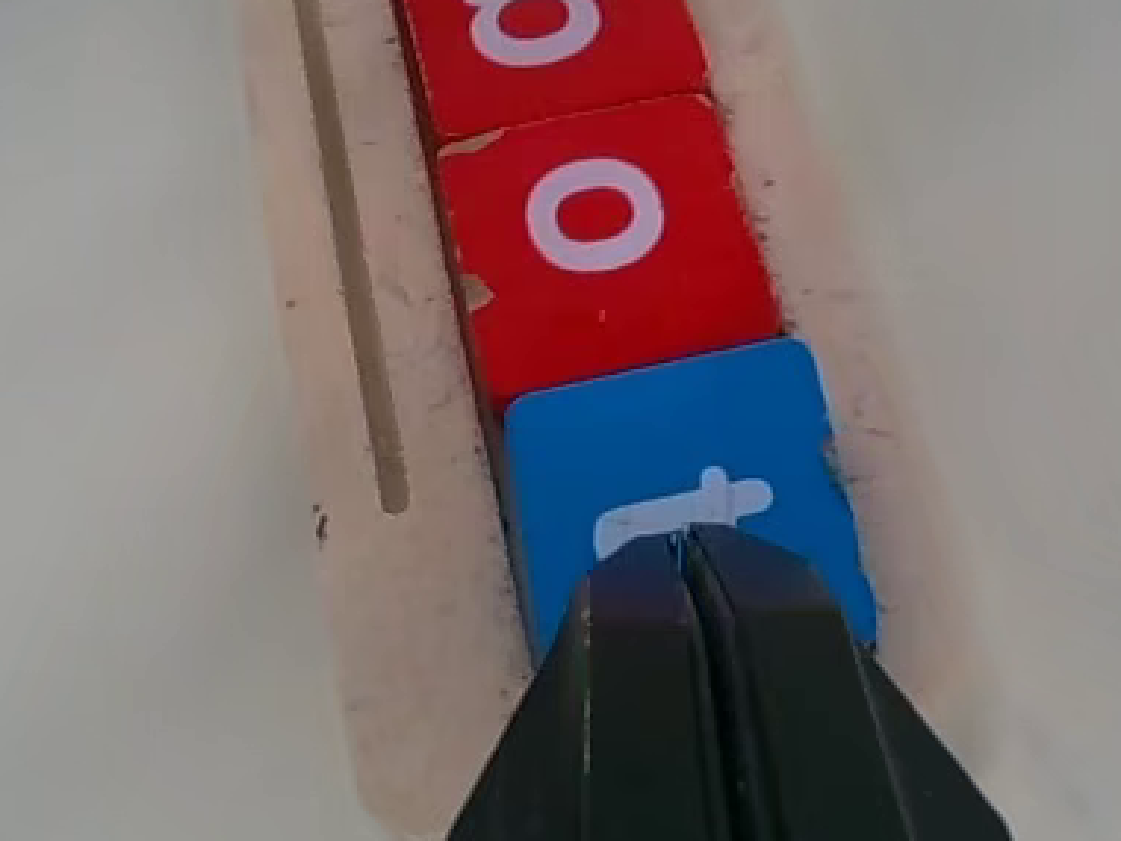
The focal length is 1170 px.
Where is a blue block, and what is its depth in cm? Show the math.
Pixel: (715, 438)
Opposite edges: (519, 548), (838, 488)
Size in the image = sqrt((838 - 519)^2 + (548 - 488)^2) = 325 px
Actual size ≈ 3.1 cm
Depth = focal length * actual size / size in the image = 1170 * 3.1 / 325 = 11.2 cm
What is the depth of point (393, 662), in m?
0.11
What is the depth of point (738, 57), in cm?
14.0
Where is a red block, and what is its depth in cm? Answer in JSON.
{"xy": [544, 4], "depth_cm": 13.1}
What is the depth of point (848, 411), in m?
0.12
